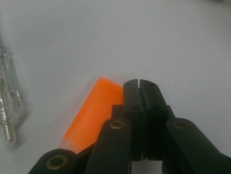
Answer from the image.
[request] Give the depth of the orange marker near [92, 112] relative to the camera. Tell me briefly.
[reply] The orange marker near [92, 112] sits about 3.8 in away.
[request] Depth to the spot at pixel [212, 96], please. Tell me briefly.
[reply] Approximately 4.9 in.
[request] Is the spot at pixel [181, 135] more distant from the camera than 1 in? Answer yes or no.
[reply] yes
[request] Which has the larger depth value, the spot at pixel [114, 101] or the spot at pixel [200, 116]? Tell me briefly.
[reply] That would be the spot at pixel [200, 116].
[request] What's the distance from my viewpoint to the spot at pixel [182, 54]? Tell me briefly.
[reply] Maybe 5.3 in.
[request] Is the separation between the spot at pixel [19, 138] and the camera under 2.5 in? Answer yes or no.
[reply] no
